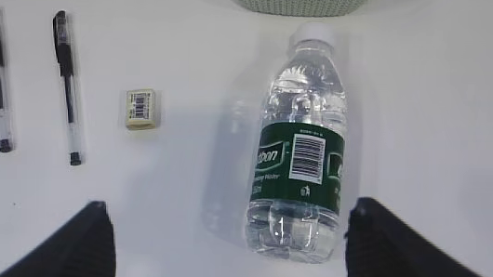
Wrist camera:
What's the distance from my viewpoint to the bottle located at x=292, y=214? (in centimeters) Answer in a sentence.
Seen from the camera, the bottle located at x=292, y=214 lies at a depth of 28.3cm.

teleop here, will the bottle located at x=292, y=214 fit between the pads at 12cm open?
Yep

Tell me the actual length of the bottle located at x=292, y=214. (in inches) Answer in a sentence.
At full length, the bottle located at x=292, y=214 measures close to 6.9in.

